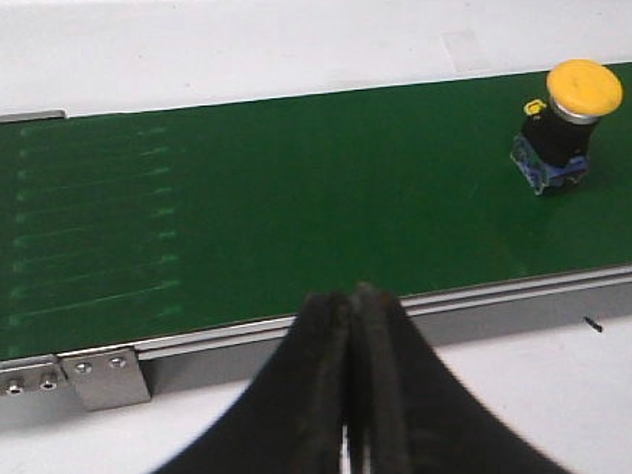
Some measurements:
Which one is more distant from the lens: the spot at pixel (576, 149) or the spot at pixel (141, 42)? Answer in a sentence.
Between the spot at pixel (576, 149) and the spot at pixel (141, 42), the object deeper in the scene is the spot at pixel (141, 42).
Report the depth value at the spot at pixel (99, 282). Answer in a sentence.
The spot at pixel (99, 282) lies at roughly 36.2 cm from the camera.
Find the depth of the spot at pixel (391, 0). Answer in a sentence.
In this image, the depth of the spot at pixel (391, 0) is roughly 59.1 cm.
